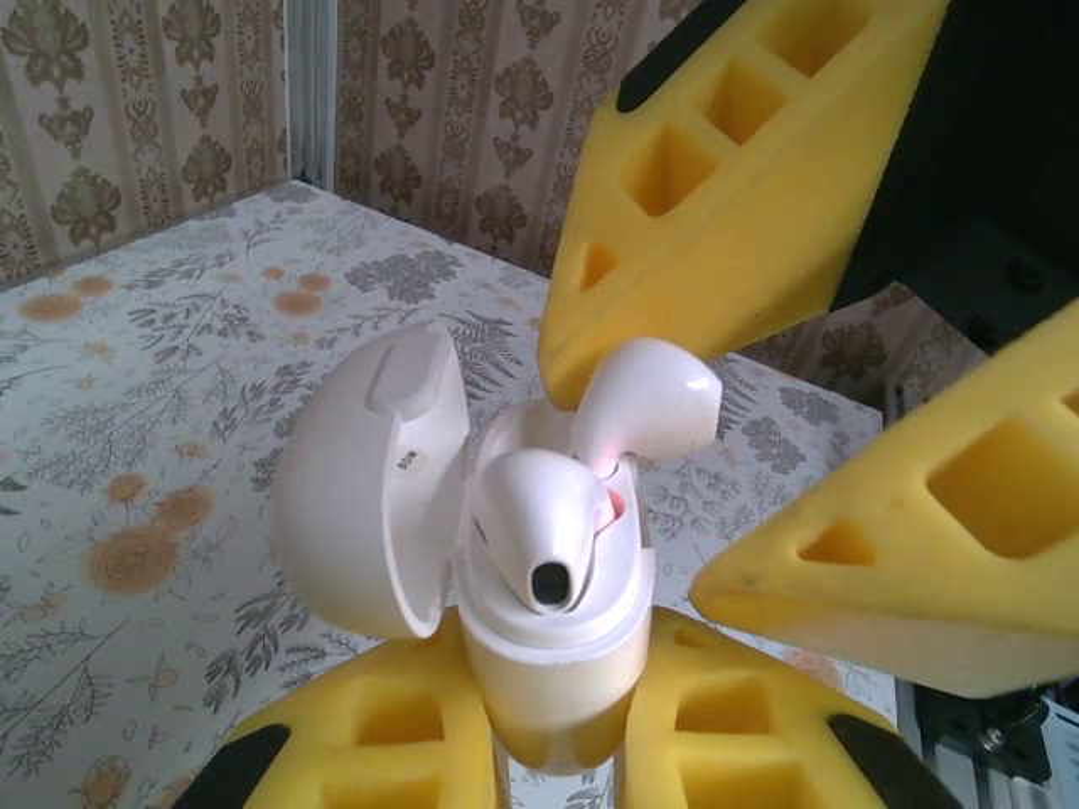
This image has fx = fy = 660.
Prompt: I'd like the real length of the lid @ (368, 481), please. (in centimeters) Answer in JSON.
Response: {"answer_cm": 3.1}

